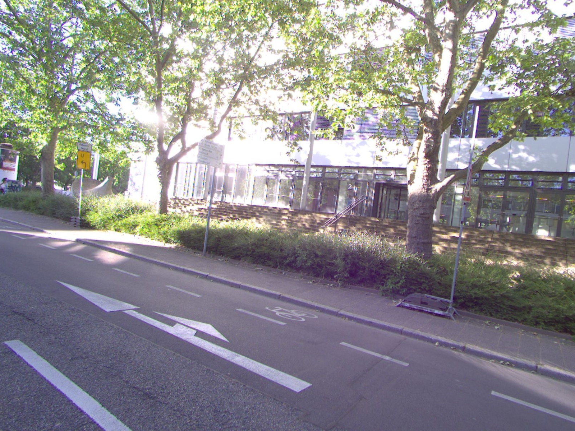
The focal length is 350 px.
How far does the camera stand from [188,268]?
374 inches

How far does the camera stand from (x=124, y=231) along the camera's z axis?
14424mm

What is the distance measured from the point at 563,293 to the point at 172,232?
37.4 ft

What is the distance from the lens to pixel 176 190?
112ft

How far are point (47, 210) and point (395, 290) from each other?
690 inches

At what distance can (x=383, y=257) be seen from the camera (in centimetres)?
837

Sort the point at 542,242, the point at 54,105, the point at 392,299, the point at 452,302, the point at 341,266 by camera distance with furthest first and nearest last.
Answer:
1. the point at 54,105
2. the point at 542,242
3. the point at 341,266
4. the point at 392,299
5. the point at 452,302

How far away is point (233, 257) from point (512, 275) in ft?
25.0

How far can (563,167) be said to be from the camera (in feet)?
54.1

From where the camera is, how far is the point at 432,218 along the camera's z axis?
843 cm

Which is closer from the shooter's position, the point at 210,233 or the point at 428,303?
the point at 428,303

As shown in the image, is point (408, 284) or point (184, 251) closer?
point (408, 284)

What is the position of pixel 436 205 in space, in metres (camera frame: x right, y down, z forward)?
(3.64, -0.23, 8.42)

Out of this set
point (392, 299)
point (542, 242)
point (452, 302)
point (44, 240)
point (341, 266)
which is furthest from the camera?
point (542, 242)

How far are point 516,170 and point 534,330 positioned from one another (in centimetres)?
1401

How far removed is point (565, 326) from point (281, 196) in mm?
25333

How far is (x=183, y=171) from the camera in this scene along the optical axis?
34349 millimetres

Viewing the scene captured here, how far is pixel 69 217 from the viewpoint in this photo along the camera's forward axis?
55.3 ft

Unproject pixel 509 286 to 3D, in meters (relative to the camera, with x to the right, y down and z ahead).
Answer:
(4.70, 1.44, 7.16)

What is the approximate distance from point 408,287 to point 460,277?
1161mm

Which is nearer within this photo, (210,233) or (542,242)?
(210,233)

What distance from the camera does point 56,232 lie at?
13639mm

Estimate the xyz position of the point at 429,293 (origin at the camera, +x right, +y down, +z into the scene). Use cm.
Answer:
(317, 168, 769)
